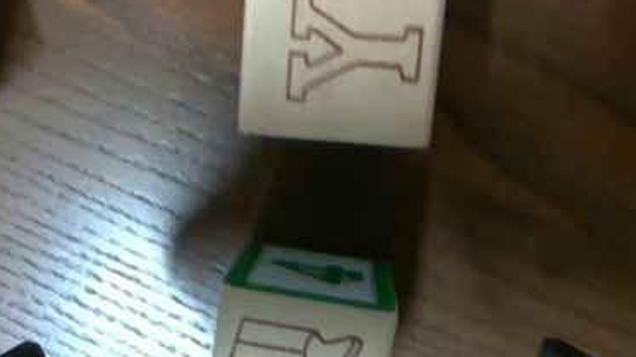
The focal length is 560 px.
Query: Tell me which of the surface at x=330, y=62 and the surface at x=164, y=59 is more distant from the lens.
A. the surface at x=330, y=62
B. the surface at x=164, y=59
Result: B.
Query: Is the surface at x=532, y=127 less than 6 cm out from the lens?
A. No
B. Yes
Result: A.
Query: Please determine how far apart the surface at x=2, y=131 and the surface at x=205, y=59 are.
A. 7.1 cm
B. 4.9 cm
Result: B.
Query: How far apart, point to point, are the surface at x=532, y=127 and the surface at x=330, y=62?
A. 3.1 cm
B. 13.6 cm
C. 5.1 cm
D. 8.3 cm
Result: C.
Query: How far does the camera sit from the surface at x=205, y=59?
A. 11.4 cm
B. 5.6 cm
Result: A.
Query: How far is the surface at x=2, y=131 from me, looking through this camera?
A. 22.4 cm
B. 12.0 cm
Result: B.
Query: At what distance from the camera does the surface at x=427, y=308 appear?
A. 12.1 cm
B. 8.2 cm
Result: A.
